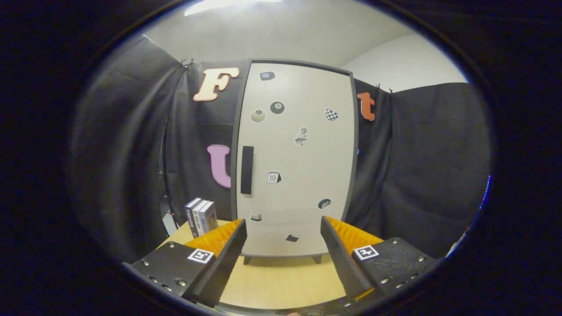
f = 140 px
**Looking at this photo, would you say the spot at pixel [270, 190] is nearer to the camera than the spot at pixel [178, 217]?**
yes

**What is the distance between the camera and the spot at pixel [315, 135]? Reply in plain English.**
Maybe 0.420 m.

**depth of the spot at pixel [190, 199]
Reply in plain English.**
The spot at pixel [190, 199] sits about 0.818 m away.

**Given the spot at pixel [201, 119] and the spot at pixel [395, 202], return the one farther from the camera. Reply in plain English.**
My answer is the spot at pixel [395, 202].

